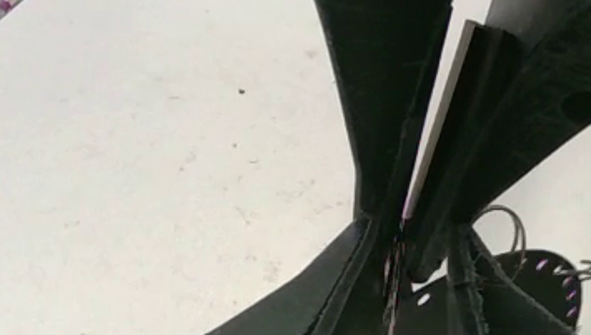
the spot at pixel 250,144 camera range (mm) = 617
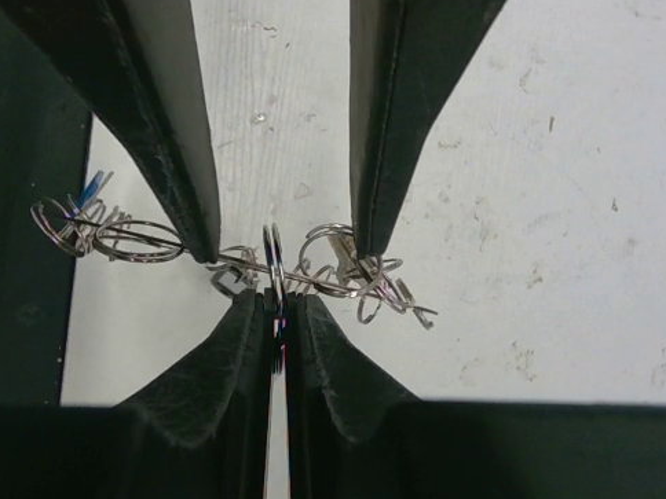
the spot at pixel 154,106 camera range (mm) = 87
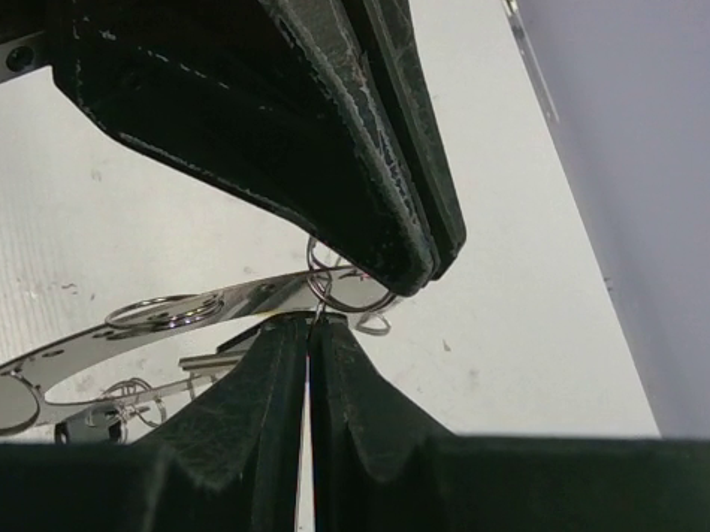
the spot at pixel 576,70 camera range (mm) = 817
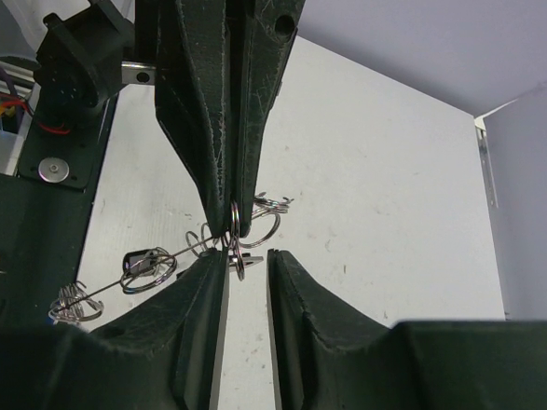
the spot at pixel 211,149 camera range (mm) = 150
